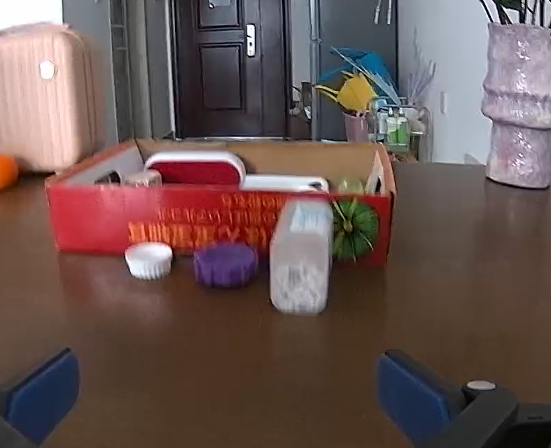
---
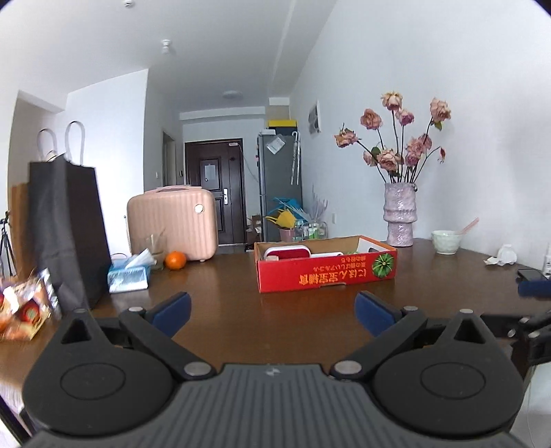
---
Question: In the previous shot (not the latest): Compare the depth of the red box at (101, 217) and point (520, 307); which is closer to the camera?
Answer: point (520, 307)

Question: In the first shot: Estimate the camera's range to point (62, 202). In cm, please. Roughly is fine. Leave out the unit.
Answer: 46

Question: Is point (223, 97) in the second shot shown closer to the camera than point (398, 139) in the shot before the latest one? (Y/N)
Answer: N

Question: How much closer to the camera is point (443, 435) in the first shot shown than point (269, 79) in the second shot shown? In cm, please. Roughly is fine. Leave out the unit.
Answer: 322

